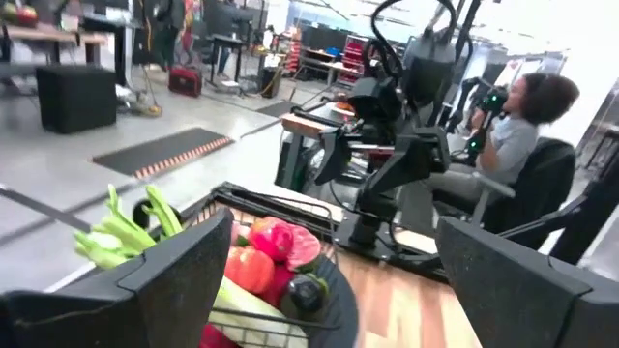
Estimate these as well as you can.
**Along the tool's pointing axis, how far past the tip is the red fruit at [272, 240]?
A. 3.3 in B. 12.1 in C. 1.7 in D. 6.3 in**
B

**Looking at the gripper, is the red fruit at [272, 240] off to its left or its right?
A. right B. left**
B

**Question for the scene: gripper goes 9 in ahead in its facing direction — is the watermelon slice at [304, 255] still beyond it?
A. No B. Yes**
B

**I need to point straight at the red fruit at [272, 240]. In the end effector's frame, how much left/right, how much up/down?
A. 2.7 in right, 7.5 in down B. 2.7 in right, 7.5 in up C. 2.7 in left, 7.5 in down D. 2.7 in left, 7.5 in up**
C

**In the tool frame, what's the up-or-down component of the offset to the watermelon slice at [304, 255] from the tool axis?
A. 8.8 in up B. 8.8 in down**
B

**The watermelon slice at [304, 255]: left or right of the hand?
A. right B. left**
B

